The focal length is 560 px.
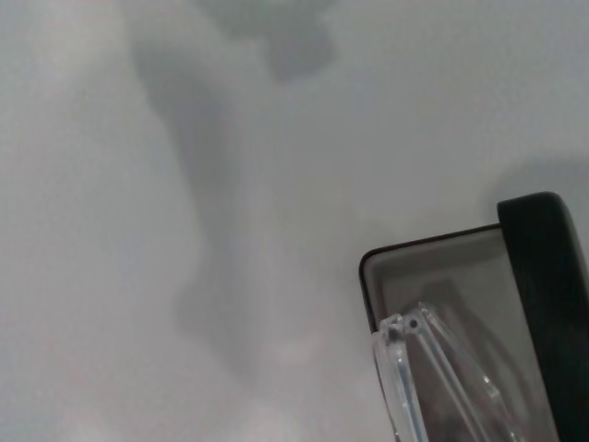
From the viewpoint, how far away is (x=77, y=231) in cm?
26.1

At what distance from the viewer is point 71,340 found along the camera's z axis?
253 mm

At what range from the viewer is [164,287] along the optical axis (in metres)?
0.26

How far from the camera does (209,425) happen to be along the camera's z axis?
0.24 m

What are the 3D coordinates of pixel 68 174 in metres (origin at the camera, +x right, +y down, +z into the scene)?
(-0.106, -0.022, 0.266)

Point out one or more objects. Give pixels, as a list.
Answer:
- glasses (434,377)

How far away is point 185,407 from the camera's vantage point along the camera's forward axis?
0.24 m

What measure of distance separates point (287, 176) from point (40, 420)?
0.502ft

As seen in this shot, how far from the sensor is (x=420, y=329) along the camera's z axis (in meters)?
0.24

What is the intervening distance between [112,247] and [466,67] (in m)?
0.18

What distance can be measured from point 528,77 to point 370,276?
11.9cm

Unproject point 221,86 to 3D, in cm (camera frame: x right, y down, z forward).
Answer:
(-3.5, -6.5, 26.9)

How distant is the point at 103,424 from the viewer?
0.807 feet

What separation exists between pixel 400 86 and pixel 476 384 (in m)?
0.14

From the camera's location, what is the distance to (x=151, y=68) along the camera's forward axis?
0.27 metres
